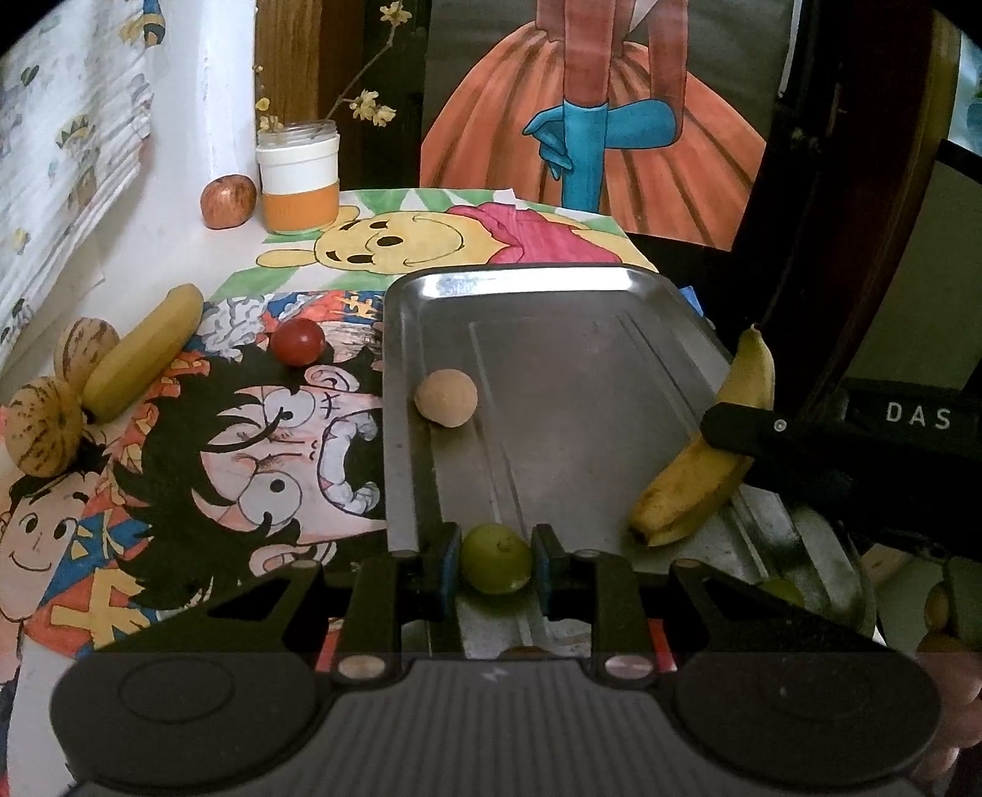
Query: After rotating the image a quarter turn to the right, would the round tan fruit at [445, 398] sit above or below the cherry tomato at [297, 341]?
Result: below
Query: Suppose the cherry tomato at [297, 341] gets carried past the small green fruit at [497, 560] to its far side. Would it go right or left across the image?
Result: right
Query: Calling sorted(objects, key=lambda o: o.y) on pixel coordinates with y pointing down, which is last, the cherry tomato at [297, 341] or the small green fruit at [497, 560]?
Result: the small green fruit
